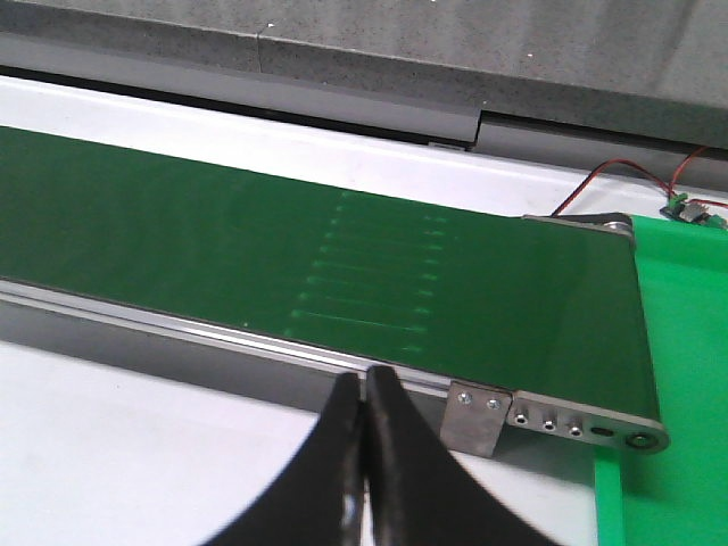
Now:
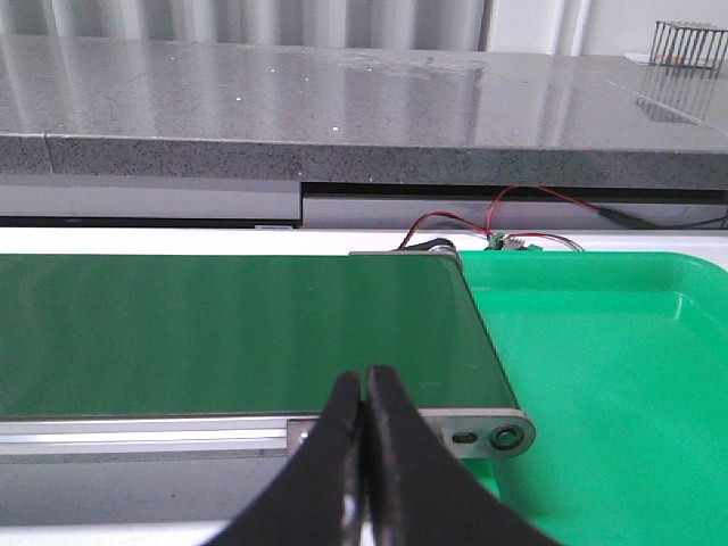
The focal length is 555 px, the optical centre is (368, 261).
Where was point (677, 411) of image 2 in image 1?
out of view
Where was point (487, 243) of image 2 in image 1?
[666, 203]
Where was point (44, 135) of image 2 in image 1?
[257, 36]
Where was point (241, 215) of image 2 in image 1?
[417, 130]
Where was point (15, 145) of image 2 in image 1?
[232, 41]
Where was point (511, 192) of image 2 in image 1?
[707, 151]
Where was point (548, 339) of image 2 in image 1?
[705, 328]
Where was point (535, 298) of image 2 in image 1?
[702, 278]
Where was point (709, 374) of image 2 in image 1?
out of view
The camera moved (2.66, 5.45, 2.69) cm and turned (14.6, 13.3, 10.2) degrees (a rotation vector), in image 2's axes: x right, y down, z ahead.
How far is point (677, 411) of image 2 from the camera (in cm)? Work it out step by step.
In image 1: out of view, so can't triangulate
Depth by eye ≈ 29.0 cm
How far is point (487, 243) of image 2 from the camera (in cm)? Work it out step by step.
In image 1: (666, 203)
Lens distortion: small
With the camera's turn undone = (666, 203) rotated by (-14.6, -13.3, -10.2) degrees = (514, 307)
Shift in y = 307 − 243 = 64 px
Pixels from centre = 307 − 261 = 46 px
Depth = (focal length × move down − pixels from centre × move ahead) / shift = (555 × 5.45 − 46 × 2.69) / 64 = (3024.75 − 123.74) / 64 = 2901.01 / 64 = 45.3 cm
